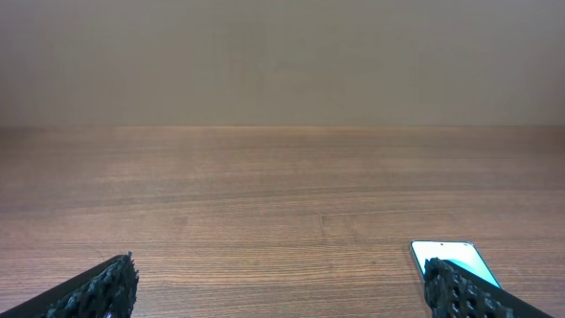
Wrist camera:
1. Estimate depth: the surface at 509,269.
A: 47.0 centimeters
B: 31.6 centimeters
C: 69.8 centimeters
B
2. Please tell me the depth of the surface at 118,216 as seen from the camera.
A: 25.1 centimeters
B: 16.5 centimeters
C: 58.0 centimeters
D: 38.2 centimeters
D
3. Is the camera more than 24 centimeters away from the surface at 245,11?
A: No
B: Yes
B
